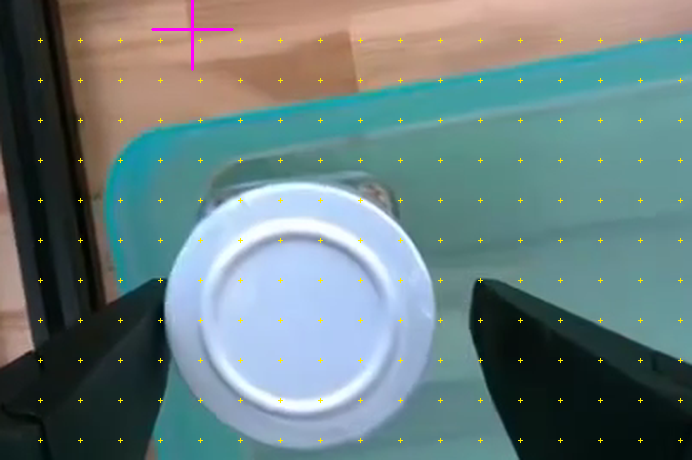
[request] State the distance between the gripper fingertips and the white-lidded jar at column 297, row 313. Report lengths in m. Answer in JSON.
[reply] {"result_m": 0.020}
